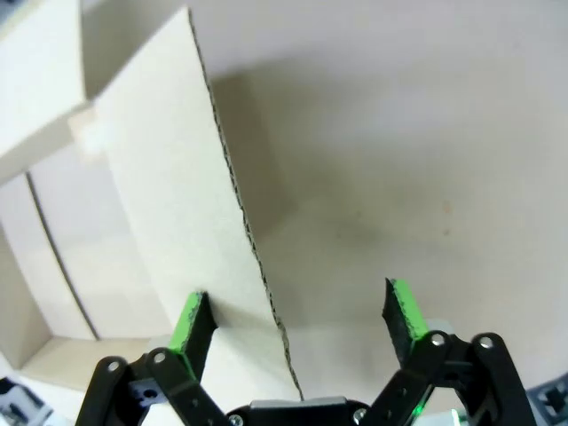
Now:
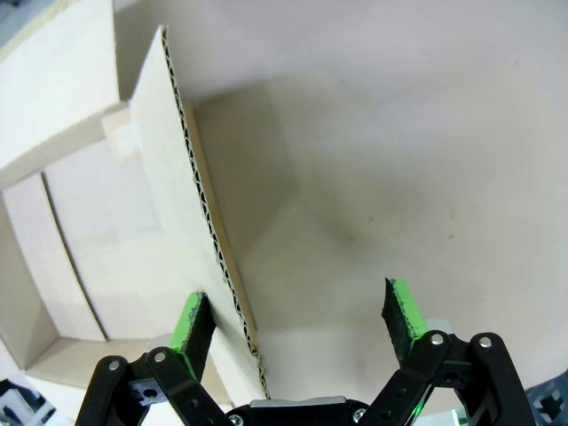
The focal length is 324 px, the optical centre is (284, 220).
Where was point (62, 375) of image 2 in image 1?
[54, 376]
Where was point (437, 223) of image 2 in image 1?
[434, 219]
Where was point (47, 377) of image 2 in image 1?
[41, 377]
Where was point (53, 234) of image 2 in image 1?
[40, 234]
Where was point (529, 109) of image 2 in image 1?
[533, 96]
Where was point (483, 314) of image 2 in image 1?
[483, 314]
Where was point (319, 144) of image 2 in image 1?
[304, 135]
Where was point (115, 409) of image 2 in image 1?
on the gripper
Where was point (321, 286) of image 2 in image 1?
[311, 285]
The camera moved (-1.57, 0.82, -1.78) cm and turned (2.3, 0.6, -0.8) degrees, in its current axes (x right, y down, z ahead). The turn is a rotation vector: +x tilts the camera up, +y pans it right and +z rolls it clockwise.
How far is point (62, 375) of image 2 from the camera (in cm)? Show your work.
Same point in image 1: (54, 376)
Lens distortion: too large to triangulate
Depth by eye ≈ 31.5 cm
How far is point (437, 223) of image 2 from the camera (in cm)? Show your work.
Same point in image 1: (434, 219)
Lens distortion: too large to triangulate
Depth by eye ≈ 27.7 cm
